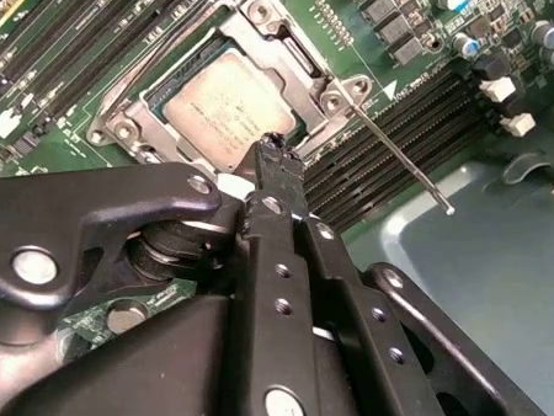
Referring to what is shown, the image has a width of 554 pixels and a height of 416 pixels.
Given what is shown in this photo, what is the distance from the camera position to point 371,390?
80 mm

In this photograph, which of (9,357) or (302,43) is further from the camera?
(302,43)

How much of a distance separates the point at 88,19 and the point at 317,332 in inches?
5.45

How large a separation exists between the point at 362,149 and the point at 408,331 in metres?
0.12

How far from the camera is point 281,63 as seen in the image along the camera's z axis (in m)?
0.18

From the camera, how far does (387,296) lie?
114mm

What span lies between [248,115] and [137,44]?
50 mm

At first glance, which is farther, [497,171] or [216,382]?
[497,171]

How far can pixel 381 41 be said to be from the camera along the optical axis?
7.54 inches

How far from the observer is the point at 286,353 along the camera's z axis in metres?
0.07

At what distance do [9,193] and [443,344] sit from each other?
90mm

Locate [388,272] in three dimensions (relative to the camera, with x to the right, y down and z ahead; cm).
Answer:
(2.7, 1.6, 12.2)

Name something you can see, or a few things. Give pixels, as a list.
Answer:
- thin locking lever [400,159]

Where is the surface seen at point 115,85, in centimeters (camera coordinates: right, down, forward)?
(-6.3, -4.8, 18.4)

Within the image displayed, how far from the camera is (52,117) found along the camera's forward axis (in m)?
0.18

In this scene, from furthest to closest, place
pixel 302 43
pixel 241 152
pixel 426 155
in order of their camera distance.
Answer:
1. pixel 426 155
2. pixel 241 152
3. pixel 302 43

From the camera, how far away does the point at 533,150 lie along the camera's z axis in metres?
0.21

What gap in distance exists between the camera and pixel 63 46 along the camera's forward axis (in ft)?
0.56
